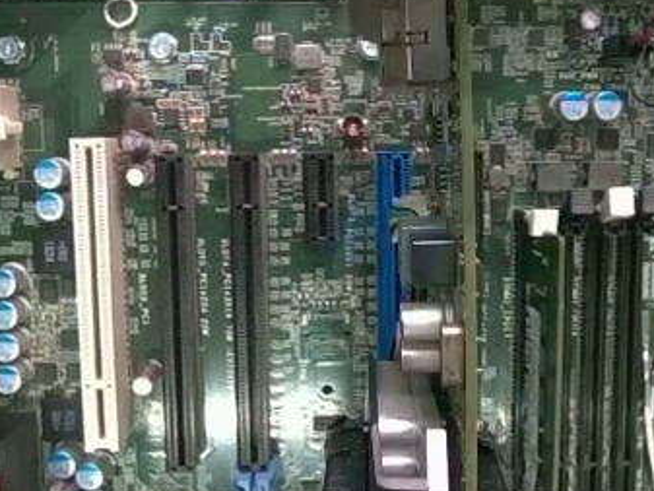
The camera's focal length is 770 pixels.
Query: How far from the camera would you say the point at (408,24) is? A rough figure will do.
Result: ~0.12 m
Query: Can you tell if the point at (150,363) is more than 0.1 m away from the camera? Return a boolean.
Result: true
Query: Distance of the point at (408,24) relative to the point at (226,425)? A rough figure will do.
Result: ~0.14 m
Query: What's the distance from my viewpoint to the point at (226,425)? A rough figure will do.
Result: ~0.23 m
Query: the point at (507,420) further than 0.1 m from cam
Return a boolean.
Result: true
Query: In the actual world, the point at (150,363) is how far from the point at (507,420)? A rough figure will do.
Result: ~0.11 m
